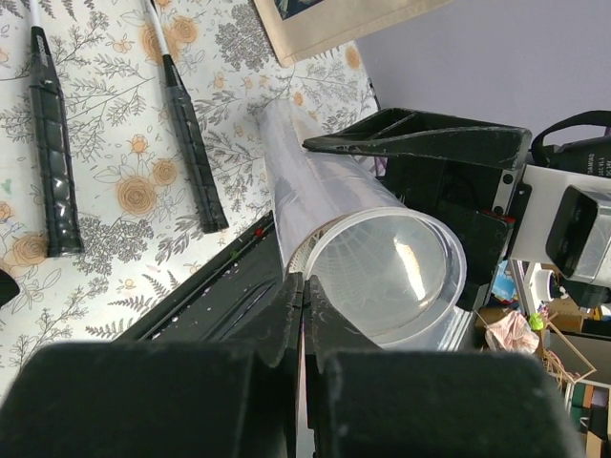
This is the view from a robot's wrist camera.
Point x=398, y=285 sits 17.1 cm from the camera.
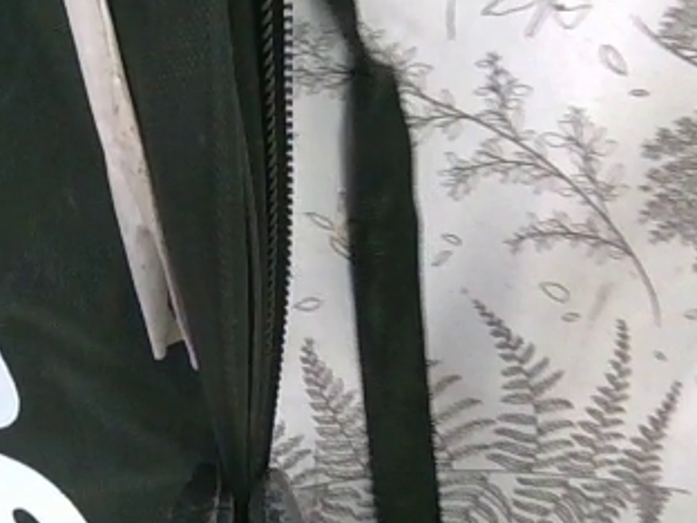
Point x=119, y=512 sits 21.4 cm from the camera.
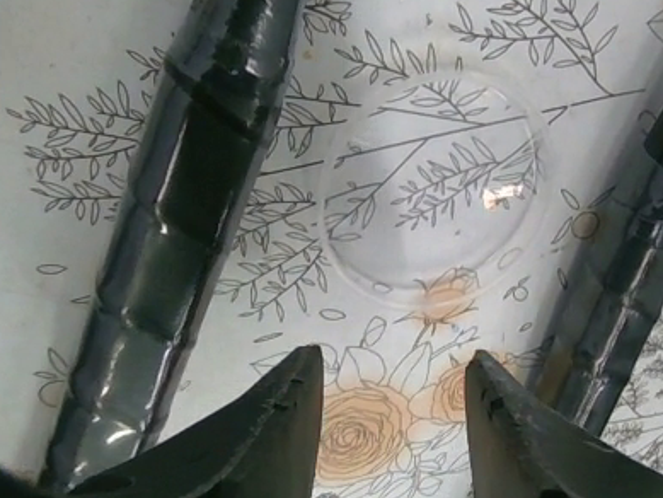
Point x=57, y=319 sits 17.0 cm from the camera.
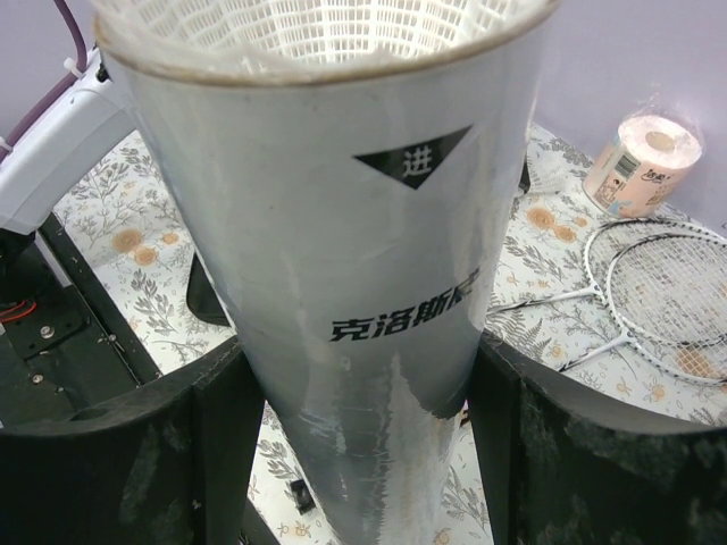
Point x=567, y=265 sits 59.8 cm from the camera.
